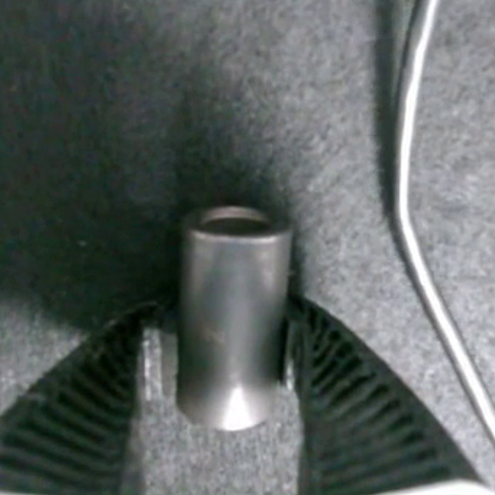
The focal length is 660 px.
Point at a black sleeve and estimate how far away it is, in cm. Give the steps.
Position in the image: (235, 311)
Endpoints: (229, 430), (237, 206)
Size in the image = √((237 - 229)² + (430 - 206)²) = 224 px
True size ≈ 3.8 cm
Distance from the camera = focal length × true size / size in the image = 660 × 3.8 / 224 = 11.2 cm
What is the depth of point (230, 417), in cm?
11.1
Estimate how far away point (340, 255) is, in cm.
12.1
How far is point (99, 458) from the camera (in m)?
0.086
